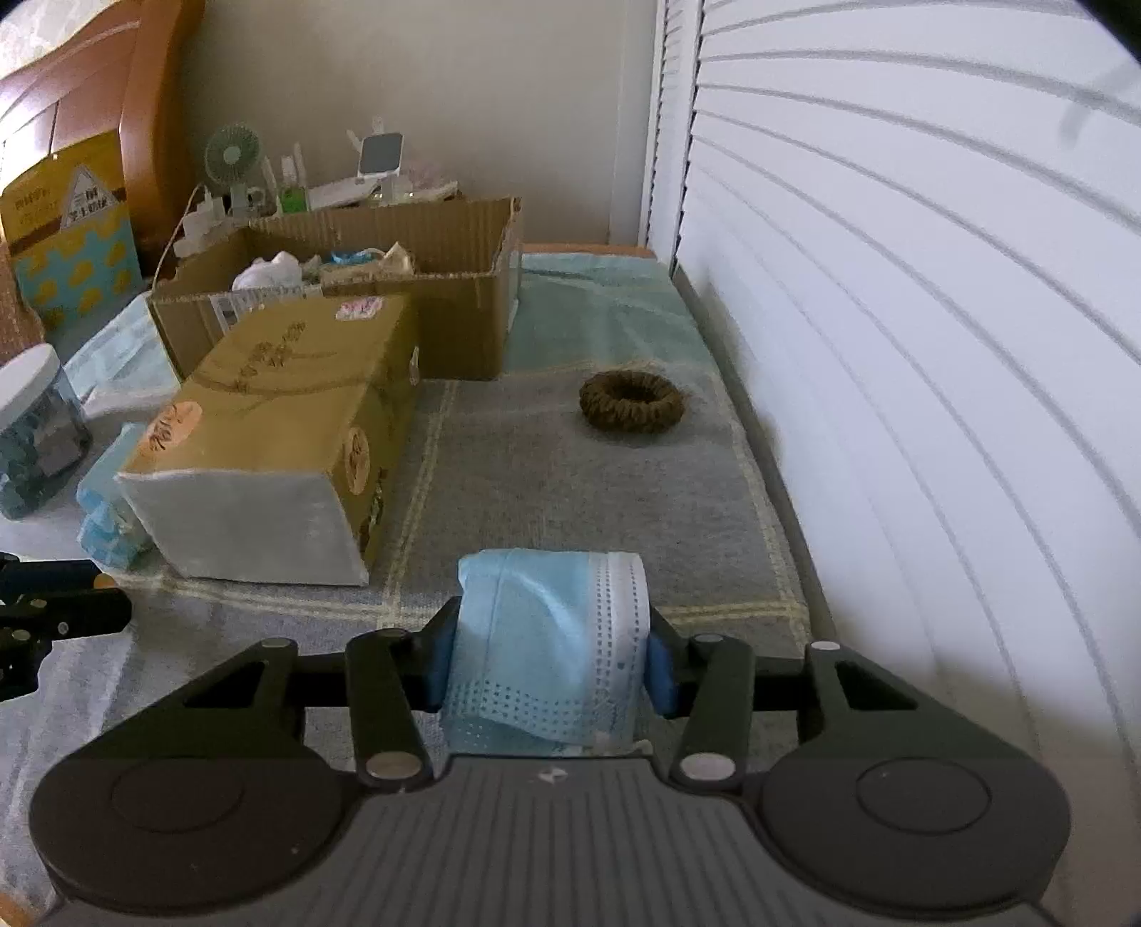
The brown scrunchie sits 24 cm from the camera.
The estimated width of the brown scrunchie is 5 cm.
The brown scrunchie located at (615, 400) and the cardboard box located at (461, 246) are 19 cm apart.
